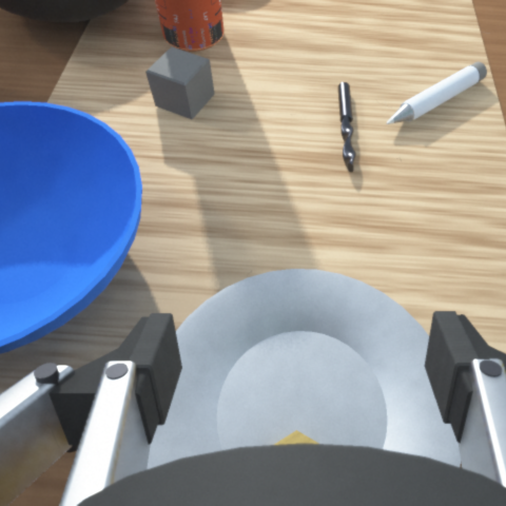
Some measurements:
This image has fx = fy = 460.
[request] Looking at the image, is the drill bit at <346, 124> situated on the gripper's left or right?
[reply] right
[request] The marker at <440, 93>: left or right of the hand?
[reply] right
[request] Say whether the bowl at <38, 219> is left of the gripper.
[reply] Yes.
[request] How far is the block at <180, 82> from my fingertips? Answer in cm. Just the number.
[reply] 25.9
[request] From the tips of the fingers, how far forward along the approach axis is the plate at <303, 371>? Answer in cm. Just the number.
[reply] 8.7
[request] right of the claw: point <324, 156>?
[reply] Yes.
